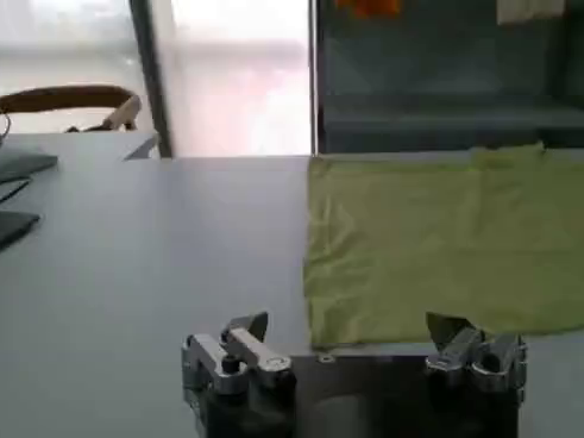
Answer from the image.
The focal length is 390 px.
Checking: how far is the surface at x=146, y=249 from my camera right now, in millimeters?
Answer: 423 millimeters.
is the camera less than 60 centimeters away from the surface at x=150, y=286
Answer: Yes.
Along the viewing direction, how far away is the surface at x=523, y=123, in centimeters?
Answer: 115.5 centimeters.
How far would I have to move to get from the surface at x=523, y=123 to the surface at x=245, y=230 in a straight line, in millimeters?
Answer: 1088 millimeters.
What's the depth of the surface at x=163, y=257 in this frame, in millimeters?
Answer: 407 millimeters.
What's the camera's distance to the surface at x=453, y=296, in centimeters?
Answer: 32.0 centimeters.
